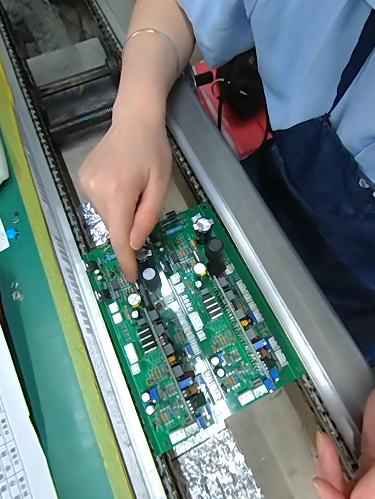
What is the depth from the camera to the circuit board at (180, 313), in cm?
23.9
